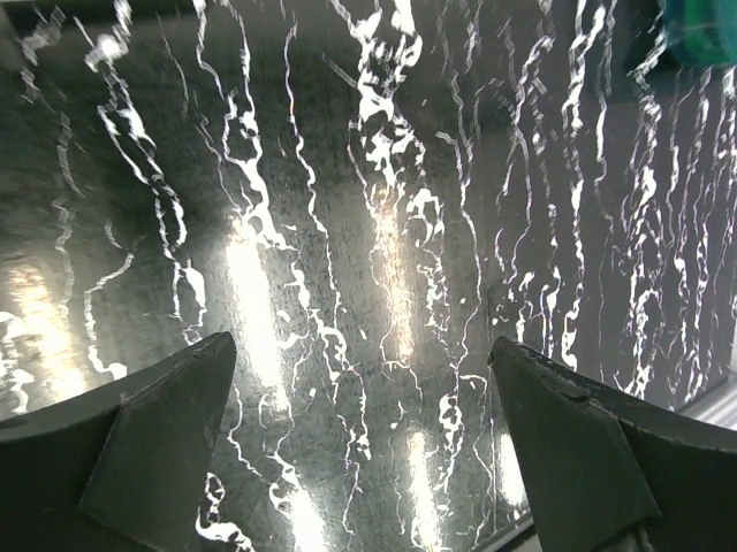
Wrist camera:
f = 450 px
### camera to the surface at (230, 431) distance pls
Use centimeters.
32.0 centimeters

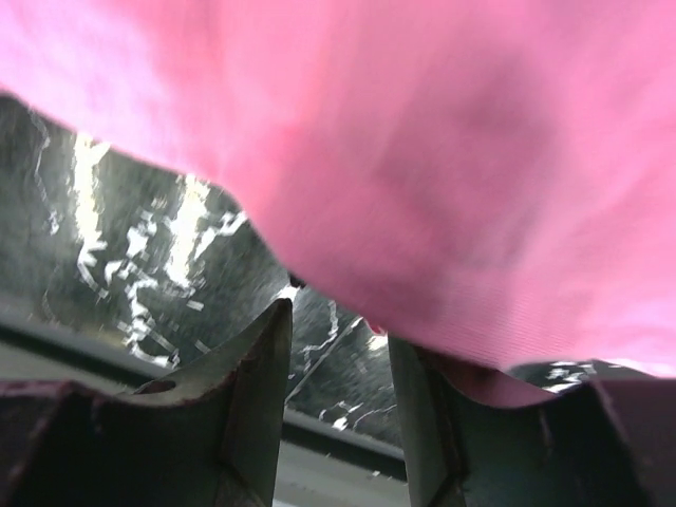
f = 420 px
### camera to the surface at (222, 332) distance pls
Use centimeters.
18.3 centimeters

